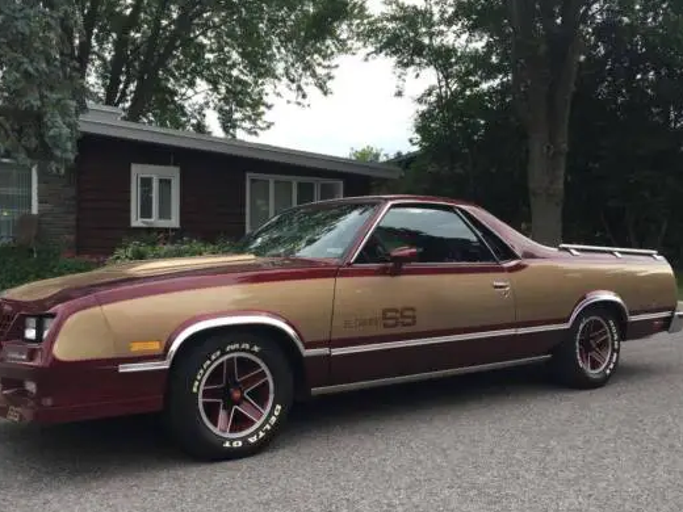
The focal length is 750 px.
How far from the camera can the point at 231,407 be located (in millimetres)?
4469

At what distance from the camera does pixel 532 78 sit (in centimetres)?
1658

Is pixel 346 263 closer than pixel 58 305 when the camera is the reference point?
No

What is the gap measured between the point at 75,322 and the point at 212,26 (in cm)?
2601

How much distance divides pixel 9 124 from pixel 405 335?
252 inches

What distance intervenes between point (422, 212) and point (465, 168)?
56.8 feet

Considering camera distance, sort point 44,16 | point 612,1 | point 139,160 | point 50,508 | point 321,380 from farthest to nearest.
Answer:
point 612,1, point 139,160, point 44,16, point 321,380, point 50,508

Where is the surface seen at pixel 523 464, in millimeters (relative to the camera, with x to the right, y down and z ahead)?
(1058, 1213, 4424)

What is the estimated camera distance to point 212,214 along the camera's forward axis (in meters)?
16.0

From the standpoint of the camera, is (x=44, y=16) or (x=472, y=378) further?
(x=44, y=16)

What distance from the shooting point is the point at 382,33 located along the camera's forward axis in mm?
23562

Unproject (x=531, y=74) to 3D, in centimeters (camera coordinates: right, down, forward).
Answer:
(413, -397, 1657)

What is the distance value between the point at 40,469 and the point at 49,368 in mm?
796

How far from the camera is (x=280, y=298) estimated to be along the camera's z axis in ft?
15.2

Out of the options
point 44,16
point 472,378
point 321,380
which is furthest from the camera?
point 44,16

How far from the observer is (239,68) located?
31.0m

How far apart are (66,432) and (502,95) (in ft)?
61.9

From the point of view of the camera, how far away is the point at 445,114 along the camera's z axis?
2309cm

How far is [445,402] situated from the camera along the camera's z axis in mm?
6034

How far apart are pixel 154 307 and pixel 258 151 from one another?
11828 mm

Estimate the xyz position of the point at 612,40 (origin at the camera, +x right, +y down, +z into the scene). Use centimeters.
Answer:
(703, -561, 1982)

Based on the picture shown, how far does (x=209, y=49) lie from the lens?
99.0ft

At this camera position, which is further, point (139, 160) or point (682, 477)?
point (139, 160)
